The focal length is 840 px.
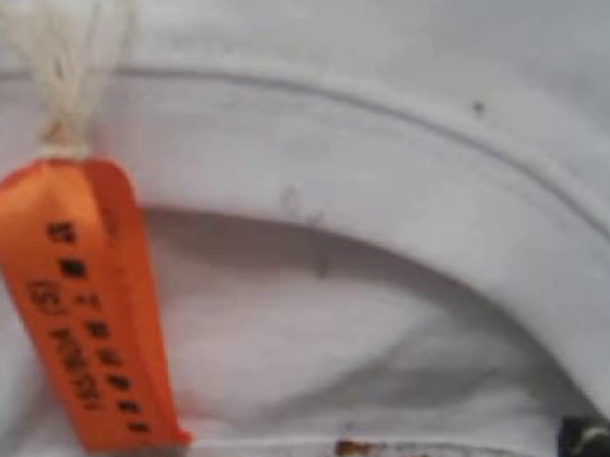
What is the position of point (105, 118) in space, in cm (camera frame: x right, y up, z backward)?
(-2.6, 1.4, -10.7)

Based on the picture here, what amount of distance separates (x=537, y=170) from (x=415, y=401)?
4.0 cm

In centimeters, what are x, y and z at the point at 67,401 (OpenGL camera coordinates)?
(-3.2, -2.3, -10.9)

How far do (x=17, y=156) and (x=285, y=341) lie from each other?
1.82 inches

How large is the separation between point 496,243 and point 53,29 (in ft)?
0.225

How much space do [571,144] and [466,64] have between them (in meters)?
0.020

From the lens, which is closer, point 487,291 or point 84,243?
point 84,243

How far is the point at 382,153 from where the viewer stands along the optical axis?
11.8 centimetres

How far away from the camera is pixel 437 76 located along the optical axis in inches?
4.56

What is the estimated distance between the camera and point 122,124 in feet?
0.355

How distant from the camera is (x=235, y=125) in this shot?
0.112m

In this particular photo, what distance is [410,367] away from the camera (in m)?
0.128

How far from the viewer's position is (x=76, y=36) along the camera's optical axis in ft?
0.335

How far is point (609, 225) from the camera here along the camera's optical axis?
5.10 inches

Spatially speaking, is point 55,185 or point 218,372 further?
point 218,372

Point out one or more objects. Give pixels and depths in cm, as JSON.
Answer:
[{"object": "orange neck tag", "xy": [88, 308], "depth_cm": 9.9}, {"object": "ribbed collar", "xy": [362, 137], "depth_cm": 11.7}]

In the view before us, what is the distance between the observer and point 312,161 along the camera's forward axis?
0.115 metres

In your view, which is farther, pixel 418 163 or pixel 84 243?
pixel 418 163
